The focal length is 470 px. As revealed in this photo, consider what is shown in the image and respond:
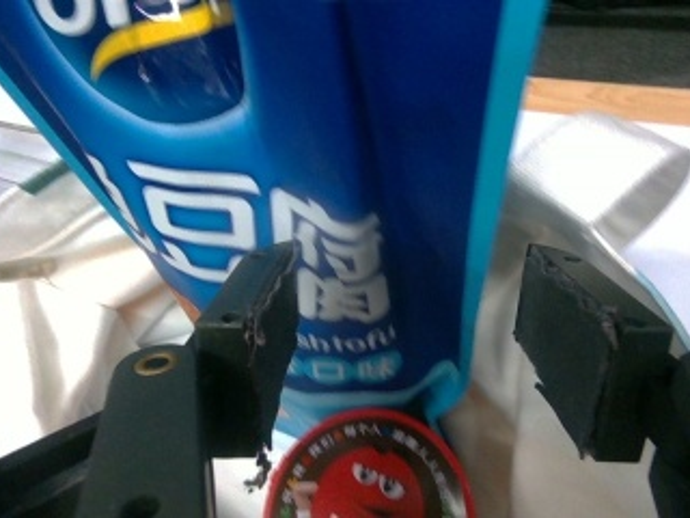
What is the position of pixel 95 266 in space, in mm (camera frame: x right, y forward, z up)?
(-132, 253, -4)

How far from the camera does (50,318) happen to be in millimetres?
232

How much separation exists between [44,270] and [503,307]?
236 mm

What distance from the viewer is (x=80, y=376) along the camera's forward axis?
0.691 ft

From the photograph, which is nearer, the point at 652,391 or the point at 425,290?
the point at 652,391

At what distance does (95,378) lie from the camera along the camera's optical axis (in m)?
0.22

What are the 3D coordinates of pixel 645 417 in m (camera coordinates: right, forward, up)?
(0.045, 0.069, -0.024)

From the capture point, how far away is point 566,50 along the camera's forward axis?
1.47m

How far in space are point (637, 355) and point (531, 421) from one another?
0.364 feet

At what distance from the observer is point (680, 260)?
25.3 cm

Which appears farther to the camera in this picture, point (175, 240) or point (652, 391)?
point (175, 240)

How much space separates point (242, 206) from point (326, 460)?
0.281 ft

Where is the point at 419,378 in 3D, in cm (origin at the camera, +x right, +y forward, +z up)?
(2.5, 15.5, -4.0)

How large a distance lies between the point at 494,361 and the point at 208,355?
14.2cm

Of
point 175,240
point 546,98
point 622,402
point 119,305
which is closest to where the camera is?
point 622,402

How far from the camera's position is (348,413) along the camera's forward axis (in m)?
0.16

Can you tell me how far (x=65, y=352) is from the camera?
0.22 m

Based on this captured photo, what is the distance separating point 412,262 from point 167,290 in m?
0.20

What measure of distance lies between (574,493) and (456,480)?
0.136 feet

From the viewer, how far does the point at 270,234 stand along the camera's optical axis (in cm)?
12.5

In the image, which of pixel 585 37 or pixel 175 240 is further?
pixel 585 37

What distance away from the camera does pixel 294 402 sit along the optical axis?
0.17 metres

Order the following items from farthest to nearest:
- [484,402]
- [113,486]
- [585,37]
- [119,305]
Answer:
1. [585,37]
2. [119,305]
3. [484,402]
4. [113,486]
